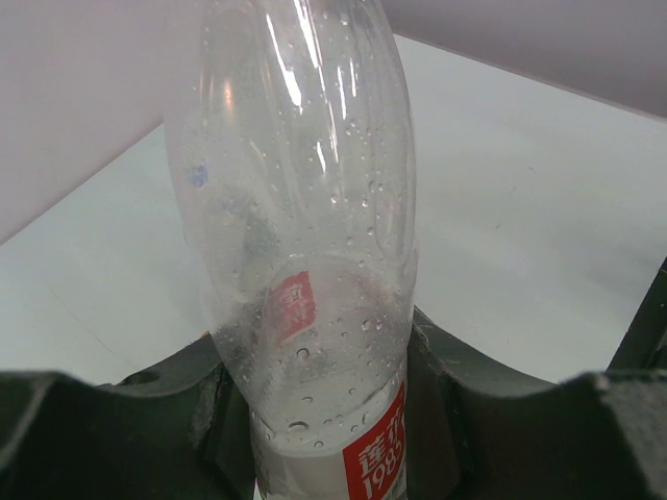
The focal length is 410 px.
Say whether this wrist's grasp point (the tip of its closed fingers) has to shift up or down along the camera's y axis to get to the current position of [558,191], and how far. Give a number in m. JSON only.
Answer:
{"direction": "up", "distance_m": 0.095}

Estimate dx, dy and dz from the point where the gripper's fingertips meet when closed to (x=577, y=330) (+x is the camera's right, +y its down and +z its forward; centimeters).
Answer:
(24.7, 6.1, 26.2)

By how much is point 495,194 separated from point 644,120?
24.4 centimetres

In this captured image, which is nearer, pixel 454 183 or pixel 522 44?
pixel 454 183

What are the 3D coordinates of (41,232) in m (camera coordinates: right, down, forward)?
(-0.431, -0.030, 0.587)

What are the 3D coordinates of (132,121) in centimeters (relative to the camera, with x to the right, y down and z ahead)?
(-32.7, -21.1, 64.7)

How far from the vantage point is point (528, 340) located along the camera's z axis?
1.355 ft

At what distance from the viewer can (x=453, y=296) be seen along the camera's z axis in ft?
1.469

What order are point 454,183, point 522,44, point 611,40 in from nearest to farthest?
point 454,183, point 611,40, point 522,44

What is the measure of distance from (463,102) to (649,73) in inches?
10.08

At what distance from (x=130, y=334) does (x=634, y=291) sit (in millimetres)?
563

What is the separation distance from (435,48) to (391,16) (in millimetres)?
159

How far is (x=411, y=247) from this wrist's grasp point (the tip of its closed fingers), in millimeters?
356

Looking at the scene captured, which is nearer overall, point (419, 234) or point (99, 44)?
point (419, 234)

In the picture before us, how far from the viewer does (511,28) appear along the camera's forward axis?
650 mm

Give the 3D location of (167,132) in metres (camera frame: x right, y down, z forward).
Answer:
(-0.278, -0.197, 0.663)

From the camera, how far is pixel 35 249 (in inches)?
22.54

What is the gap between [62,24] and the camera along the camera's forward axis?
515 millimetres

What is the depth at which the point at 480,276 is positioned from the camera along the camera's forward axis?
0.456m

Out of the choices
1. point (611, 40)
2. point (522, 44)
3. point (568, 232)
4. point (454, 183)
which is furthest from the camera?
point (522, 44)

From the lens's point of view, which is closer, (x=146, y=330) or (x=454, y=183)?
(x=146, y=330)

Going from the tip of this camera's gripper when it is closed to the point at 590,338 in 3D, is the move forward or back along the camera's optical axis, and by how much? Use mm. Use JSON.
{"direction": "forward", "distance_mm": 256}

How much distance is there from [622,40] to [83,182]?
0.819 metres

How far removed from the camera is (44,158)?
1.888 feet

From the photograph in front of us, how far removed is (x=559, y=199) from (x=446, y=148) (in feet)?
0.522

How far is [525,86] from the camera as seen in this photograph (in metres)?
0.609

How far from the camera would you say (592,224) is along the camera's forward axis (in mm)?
472
